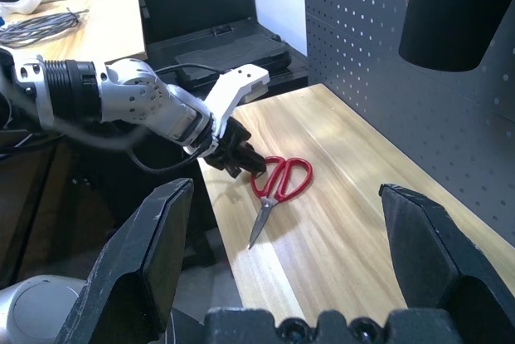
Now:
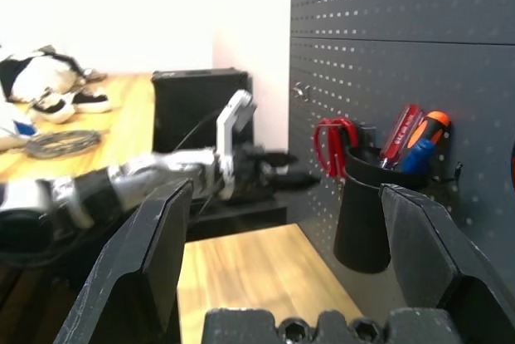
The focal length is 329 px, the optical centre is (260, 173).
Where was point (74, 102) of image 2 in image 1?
out of view
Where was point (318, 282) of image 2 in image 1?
[357, 136]
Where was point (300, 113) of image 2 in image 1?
out of view
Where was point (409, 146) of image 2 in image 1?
out of view
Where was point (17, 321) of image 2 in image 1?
[52, 227]
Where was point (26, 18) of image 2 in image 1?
out of view
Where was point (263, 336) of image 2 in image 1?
on the gripper
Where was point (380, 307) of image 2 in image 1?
[439, 145]
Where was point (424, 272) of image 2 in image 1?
on the gripper
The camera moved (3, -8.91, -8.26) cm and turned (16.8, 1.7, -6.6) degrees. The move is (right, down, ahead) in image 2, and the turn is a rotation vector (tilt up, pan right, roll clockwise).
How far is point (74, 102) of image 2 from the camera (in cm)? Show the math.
In image 1: out of view, so can't triangulate
Depth ≈ 136.2 cm
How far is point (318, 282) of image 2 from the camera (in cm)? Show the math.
In image 1: (357, 136)
Lens distortion: small
With the camera's turn undone = (357, 136) rotated by (-16.8, -1.7, 6.6) degrees = (346, 244)
Shift in y = 244 - 282 = -38 px
Pixels from centre = 244 - 173 = 71 px
Depth = (focal length * move down - pixels from centre * move ahead) / shift = (329 * (-8.91) - 71 * (-8.26)) / (-38) = (-2931.39 - (-586.46)) / (-38) = -2344.93 / (-38) = 61.7 cm
